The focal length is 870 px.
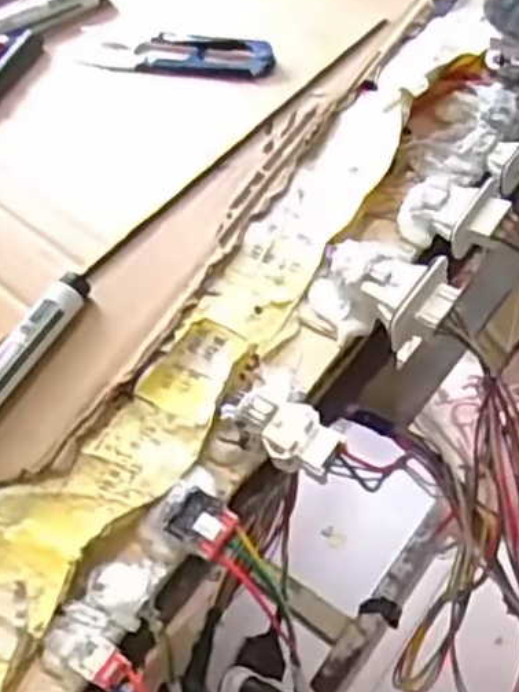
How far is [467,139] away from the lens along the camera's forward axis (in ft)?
1.407

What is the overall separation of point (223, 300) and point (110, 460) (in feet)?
0.294

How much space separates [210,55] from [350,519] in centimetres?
79.3

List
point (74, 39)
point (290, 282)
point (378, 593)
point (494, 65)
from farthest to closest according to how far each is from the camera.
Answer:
point (378, 593), point (74, 39), point (494, 65), point (290, 282)

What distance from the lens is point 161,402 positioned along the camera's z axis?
0.377 meters

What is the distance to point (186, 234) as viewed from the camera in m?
0.420

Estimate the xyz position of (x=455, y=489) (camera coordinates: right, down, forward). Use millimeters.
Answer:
(120, 88, 525)

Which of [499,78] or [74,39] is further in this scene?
[74,39]

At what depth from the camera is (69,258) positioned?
1.396 feet

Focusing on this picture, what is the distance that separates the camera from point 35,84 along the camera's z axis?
0.508 m

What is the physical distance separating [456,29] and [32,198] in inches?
9.79

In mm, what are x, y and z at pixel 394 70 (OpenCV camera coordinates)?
(75, -152, 473)

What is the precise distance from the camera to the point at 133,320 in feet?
1.323

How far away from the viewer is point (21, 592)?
0.343 metres

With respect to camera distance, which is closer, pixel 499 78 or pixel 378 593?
pixel 499 78

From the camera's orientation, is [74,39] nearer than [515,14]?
No

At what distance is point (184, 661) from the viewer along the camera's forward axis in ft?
1.630

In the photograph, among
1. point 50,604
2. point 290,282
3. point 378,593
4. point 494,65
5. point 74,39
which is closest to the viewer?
point 50,604

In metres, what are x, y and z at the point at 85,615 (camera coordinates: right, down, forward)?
(-0.065, 0.102, 0.334)

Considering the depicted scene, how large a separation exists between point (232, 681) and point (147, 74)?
1.105 feet

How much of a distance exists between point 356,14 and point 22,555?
343mm

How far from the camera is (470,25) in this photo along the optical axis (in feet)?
1.555

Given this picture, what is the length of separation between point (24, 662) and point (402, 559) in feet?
2.020
